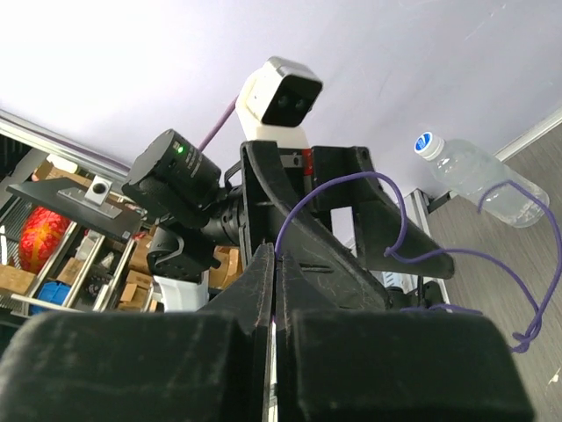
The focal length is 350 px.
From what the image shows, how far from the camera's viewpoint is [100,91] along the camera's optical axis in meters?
0.596

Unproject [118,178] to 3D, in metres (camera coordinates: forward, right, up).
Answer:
(0.715, -0.341, 0.068)

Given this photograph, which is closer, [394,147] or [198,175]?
[198,175]

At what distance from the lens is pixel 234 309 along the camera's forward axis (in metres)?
0.079

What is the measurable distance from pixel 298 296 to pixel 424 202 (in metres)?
0.674

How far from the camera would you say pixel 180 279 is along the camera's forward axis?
0.359 meters

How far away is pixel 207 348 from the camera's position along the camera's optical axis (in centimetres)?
3.3

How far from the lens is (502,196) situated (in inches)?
17.82

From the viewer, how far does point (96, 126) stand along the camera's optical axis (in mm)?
651

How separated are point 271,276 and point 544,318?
0.469m

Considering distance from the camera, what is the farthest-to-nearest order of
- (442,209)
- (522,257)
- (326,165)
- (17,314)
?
(17,314) > (442,209) > (522,257) > (326,165)

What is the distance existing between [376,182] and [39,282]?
3506 millimetres

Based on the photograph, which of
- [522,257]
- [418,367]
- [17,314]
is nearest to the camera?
[418,367]

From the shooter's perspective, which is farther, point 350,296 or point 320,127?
point 320,127

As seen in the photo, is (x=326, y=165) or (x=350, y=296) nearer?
(x=350, y=296)

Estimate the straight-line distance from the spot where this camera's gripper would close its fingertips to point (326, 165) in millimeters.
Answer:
132

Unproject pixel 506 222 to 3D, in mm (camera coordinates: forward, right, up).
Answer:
(502, 330, -18)

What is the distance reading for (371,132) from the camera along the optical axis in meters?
0.625

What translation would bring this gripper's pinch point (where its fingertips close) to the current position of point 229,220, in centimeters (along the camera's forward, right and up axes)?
(13.1, -4.0, 1.0)

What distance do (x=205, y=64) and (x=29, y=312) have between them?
133.02 inches

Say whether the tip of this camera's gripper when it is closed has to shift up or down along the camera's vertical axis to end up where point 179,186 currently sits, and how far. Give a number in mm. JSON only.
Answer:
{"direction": "up", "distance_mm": 36}

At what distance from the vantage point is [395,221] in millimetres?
253

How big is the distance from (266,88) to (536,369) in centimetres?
45.2

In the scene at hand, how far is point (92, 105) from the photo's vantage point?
61.7cm

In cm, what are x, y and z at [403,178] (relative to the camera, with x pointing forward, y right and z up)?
(70.3, 24.8, 6.5)

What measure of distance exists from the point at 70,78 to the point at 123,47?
0.124 meters

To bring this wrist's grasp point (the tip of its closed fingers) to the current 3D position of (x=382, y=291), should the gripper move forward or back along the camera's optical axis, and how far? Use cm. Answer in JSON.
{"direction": "forward", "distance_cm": 2.2}
